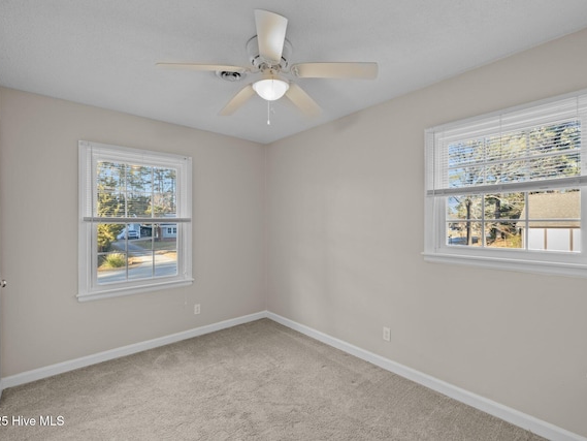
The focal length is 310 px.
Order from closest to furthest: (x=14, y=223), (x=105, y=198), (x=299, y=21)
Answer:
(x=299, y=21)
(x=14, y=223)
(x=105, y=198)

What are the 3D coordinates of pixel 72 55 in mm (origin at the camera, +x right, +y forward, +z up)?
(-1457, 2066, 1091)

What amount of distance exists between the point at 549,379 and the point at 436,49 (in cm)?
220

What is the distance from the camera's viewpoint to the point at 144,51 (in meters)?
2.02

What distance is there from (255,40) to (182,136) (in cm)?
198

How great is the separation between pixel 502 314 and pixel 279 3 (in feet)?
7.75

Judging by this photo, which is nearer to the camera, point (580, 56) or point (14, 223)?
point (580, 56)

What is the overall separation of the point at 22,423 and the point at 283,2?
3077mm

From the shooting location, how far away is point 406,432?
198cm

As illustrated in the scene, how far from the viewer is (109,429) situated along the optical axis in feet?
6.70

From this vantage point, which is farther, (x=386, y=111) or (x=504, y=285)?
(x=386, y=111)

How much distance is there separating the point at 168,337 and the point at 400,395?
2423 mm

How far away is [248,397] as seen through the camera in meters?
2.40

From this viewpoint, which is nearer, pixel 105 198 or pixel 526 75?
pixel 526 75

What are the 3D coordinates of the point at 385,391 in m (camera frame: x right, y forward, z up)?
(0.73, 2.43, -1.36)

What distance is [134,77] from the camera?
2.38m

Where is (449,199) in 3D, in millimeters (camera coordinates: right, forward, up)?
(1254, 2447, 166)

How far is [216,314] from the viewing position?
3.80m

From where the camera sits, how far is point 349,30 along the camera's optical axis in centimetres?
177

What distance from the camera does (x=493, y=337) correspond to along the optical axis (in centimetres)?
213

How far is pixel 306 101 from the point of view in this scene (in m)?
2.12

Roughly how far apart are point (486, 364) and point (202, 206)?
3.12 metres

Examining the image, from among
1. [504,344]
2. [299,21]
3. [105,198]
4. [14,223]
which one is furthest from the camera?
[105,198]
